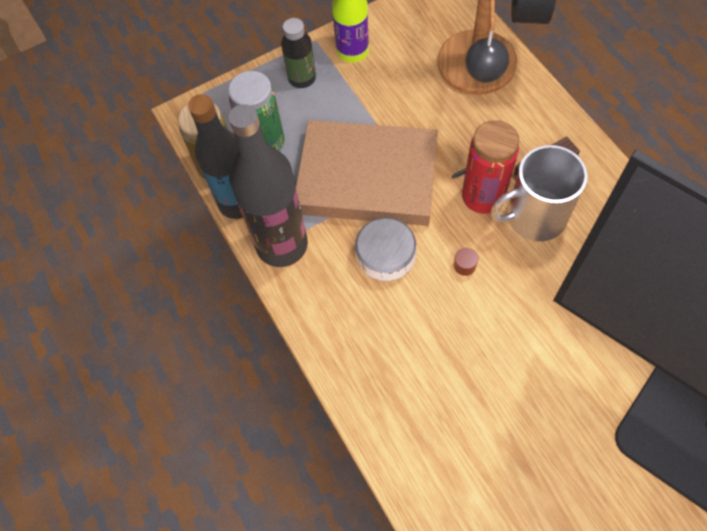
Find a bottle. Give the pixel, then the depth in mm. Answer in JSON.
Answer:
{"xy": [215, 153], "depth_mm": 919}

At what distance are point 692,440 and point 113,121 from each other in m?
1.584

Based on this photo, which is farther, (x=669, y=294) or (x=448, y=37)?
(x=448, y=37)

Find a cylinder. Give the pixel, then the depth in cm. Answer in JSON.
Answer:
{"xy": [465, 261], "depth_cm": 98.7}

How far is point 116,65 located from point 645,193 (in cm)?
171.7

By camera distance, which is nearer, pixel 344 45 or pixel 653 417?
pixel 653 417

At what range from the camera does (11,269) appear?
1746mm

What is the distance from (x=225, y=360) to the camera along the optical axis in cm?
162.6

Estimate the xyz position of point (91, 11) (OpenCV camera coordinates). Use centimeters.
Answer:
(-75.3, -73.0, 208.5)

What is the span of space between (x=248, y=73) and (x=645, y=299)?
59.5cm

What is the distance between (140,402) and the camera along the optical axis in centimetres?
159.4

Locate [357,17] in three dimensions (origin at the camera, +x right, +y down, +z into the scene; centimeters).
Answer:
(0.7, -37.1, 108.4)

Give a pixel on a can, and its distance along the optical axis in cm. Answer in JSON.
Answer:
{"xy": [385, 249], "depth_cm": 98.9}

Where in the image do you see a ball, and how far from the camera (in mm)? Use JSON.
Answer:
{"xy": [487, 61], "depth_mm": 909}

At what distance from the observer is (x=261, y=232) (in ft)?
3.047

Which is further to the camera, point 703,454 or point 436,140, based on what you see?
point 436,140

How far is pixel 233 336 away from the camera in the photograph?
64.94 inches

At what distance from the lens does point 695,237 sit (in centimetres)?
62.2

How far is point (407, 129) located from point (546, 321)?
0.343m

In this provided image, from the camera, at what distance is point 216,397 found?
5.220 feet

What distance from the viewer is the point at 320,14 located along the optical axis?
2.039 meters
